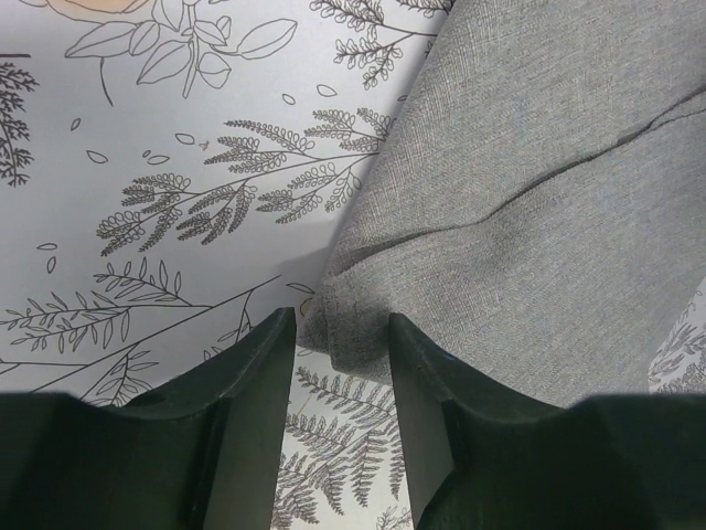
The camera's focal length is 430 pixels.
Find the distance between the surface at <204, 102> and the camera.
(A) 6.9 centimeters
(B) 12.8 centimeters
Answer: B
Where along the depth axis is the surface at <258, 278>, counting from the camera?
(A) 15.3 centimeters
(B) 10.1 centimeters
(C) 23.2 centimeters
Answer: A
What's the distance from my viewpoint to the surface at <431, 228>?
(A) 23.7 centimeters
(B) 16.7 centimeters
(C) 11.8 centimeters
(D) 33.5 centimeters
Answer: B
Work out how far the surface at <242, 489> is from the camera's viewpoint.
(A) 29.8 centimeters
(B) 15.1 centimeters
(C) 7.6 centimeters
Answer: C
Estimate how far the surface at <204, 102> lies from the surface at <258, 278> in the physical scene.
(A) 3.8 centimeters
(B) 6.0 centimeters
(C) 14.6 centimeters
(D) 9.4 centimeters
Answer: B
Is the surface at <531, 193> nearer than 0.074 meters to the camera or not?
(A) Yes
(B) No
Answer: B
